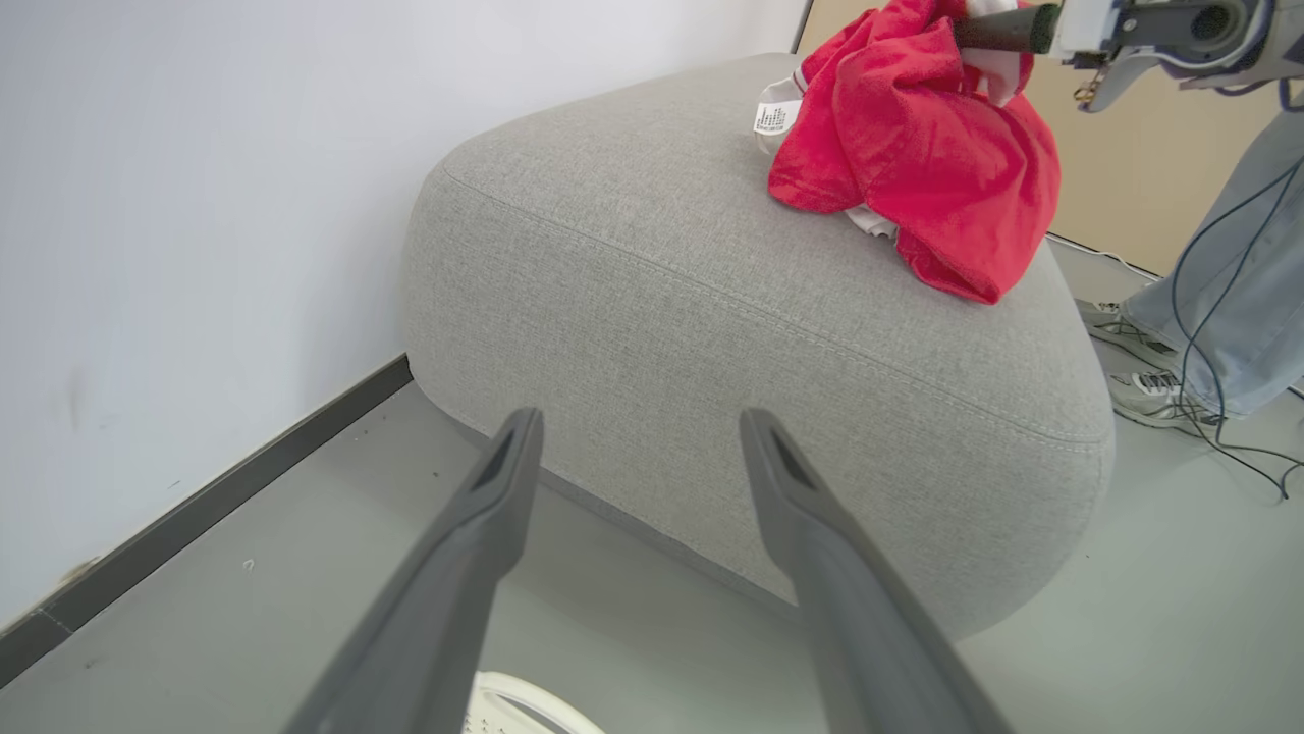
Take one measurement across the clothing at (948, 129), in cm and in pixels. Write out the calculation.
True size ≈ 18.4 cm
Opposite edges: (812, 54), (1059, 191)
Size in the image = √((1059 - 812)² + (191 - 54)²) = 282 px
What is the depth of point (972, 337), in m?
0.288
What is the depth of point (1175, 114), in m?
1.266
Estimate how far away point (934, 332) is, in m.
0.288
